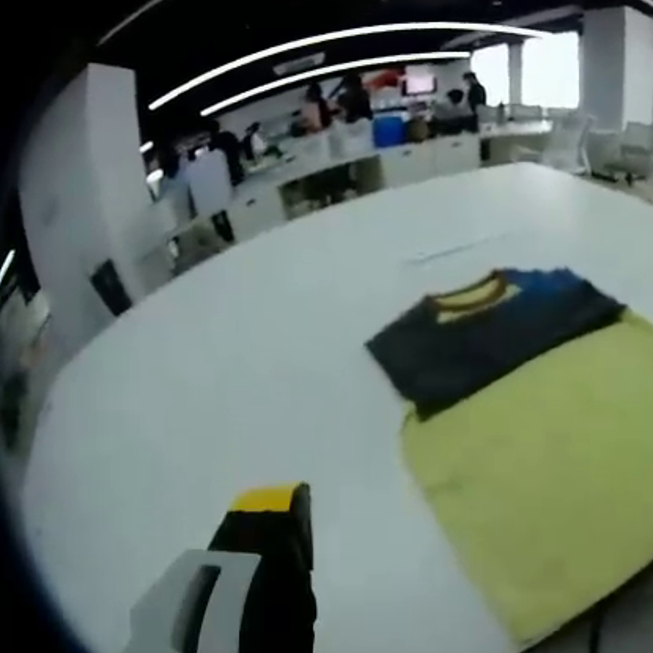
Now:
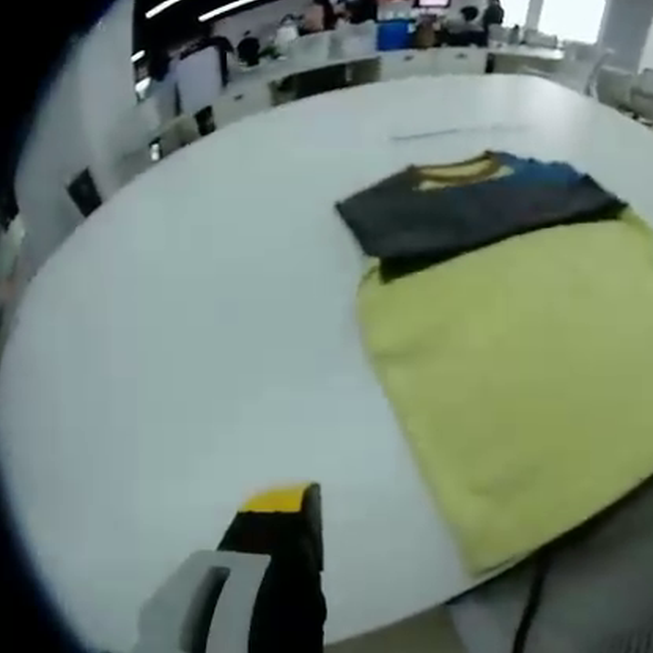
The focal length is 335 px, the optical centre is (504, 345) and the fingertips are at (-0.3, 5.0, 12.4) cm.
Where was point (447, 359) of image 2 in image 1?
[485, 487]
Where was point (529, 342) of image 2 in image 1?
[552, 460]
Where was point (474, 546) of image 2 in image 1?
[519, 621]
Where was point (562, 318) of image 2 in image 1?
[578, 434]
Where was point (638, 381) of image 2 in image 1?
[647, 478]
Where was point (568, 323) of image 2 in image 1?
[584, 437]
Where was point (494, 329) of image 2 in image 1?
[521, 454]
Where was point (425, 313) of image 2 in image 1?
[461, 448]
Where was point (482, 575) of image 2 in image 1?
[528, 642]
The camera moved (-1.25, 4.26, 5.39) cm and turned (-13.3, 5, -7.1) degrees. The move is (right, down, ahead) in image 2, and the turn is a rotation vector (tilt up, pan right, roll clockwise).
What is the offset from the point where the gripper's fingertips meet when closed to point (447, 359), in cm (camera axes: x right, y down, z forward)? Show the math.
Same point in image 1: (485, 487)
Lens distortion: too large to triangulate
Depth ≈ 23.7 cm
Right of the camera = (x − centre x) × depth ÷ focal length = (447 − 504) × 23.7 ÷ 335 = -4.0 cm
Down from the camera = (y − centre y) × depth ÷ focal length = (359 − 345) × 23.7 ÷ 335 = 1.0 cm
From the fingertips = (right, down, depth) − fingertips = (-4.0, 1.0, 23.7) − (-0.3, 5.0, 12.4) = (-3.7, -4.0, 11.3) cm
Between the fingers? no
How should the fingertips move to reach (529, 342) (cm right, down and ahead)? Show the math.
Same point in image 1: (552, 460)
Lens distortion: too large to triangulate
Depth ≈ 25.7 cm
Right of the camera = (x − centre x) × depth ÷ focal length = (529 − 504) × 25.7 ÷ 335 = 1.9 cm
Down from the camera = (y − centre y) × depth ÷ focal length = (342 − 345) × 25.7 ÷ 335 = -0.2 cm
From the fingertips = (right, down, depth) − fingertips = (1.9, -0.2, 25.7) − (-0.3, 5.0, 12.4) = (2.2, -5.2, 13.3) cm
Between the fingers? no
